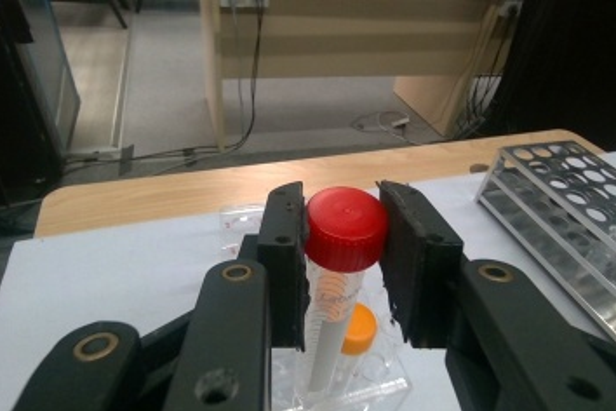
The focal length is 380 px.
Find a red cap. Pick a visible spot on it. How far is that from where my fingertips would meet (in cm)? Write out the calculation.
Where the fingertips would meet: at (335, 215), depth ~ 11.2 cm
Red cap: at (347, 215), depth ~ 10.0 cm
Ahead = object depth - fingertip depth = 10.0 - 11.2 = -1.2 cm
Right of the fingertips ~ 0.2 cm
Down from the fingertips ~ 0.0 cm
Total distance = sqrt(ahead**2 + right**2 + down**2) = sqrt((-1.2)**2 + 0.2**2 + 0.0**2) = 1.2 cm
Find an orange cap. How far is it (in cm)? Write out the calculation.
Position in the image: (362, 326)
Opposite edges: (354, 354), (368, 308)
Apparent span = sqrt((368 - 354)**2 + (354 - 308)**2) = 48 px
Actual span ~ 2.1 cm
Distance from the camera = focal length * actual span / apparent span = 380 * 2.1 / 48 = 16.6 cm
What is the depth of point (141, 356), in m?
0.06
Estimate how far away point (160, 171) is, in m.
1.55
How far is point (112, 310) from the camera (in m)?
0.29
